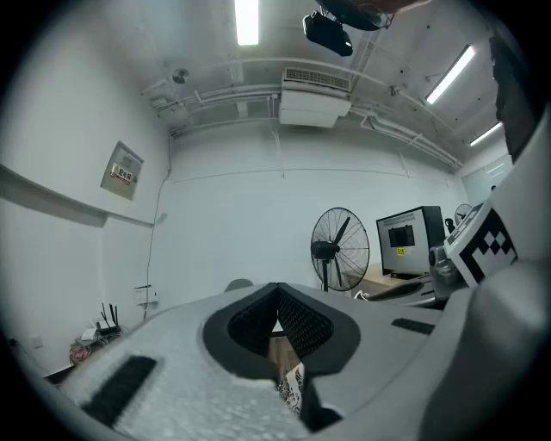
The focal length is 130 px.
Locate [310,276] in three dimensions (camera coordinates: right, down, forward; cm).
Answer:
(42.0, 71.0, 149.6)

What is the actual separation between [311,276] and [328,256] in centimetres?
53.9

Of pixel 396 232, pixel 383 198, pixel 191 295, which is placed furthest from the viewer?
pixel 383 198

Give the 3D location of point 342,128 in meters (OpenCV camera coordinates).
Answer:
(1.314, -1.811, 2.116)

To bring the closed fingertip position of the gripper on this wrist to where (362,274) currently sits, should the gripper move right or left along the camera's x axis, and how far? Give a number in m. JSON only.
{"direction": "right", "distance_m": 0.669}

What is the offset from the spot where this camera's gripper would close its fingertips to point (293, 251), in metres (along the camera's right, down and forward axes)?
(0.200, 0.335, 1.449)

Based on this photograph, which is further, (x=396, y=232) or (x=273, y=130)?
(x=273, y=130)

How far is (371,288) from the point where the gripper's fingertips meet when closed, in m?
1.240

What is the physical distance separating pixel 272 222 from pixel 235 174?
874mm

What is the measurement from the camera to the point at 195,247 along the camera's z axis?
1.490 m

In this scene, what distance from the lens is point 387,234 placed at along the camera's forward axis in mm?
845

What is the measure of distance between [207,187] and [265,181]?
2.698ft

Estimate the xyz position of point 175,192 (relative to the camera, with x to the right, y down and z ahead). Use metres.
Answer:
(-1.511, -0.404, 1.638)

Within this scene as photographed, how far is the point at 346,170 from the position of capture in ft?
6.166

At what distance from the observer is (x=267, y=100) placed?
1.617m

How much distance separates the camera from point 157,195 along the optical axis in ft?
4.729

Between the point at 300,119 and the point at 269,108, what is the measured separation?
1.824 ft

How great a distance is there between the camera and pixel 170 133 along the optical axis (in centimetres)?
162.5

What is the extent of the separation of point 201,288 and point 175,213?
1086 mm

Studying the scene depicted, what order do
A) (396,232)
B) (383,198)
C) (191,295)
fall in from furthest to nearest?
(383,198)
(191,295)
(396,232)

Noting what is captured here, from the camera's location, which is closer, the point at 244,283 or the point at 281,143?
the point at 244,283

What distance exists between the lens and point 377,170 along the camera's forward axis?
1.942 m

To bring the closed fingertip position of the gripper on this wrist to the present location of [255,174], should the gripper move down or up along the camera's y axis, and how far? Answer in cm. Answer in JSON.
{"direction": "up", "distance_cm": 69.0}

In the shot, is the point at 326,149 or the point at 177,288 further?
the point at 326,149

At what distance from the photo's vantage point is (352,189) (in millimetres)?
1808

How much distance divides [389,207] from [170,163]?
3747mm

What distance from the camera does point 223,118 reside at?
183.2 cm
